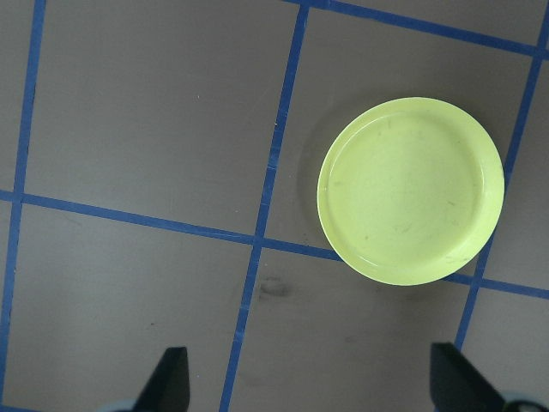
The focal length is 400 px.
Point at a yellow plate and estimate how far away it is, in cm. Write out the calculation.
Pixel: (410, 192)
Opposite edges: (317, 191), (503, 191)
Size in the image = 503 - 317 = 186 px
True size ≈ 18.5 cm
Distance = focal length * true size / size in the image = 400 * 18.5 / 186 = 39.8 cm
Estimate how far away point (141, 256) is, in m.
0.409
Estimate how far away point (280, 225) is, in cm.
40.8
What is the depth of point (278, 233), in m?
0.409
